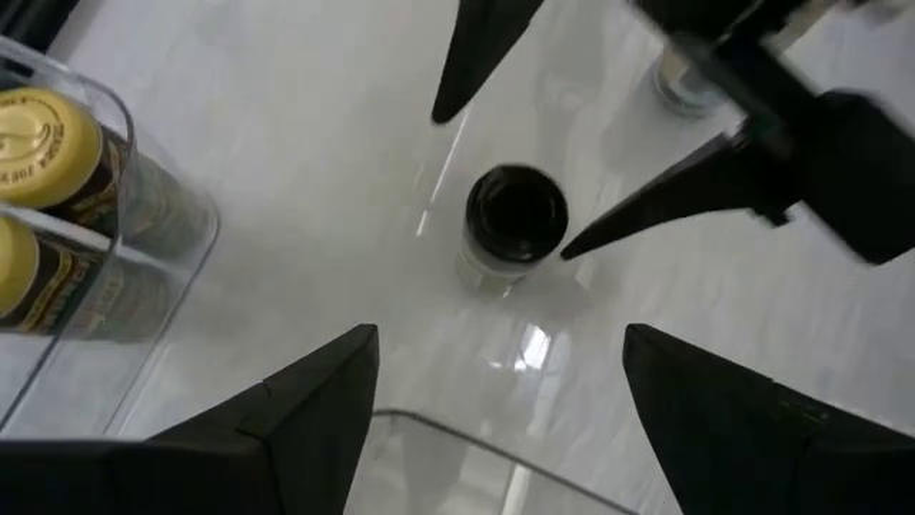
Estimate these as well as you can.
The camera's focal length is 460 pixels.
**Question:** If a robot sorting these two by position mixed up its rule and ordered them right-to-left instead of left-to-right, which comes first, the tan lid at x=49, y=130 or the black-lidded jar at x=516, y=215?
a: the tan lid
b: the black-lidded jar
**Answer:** b

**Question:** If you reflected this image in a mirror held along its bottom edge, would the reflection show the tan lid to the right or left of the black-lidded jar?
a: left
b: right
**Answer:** a

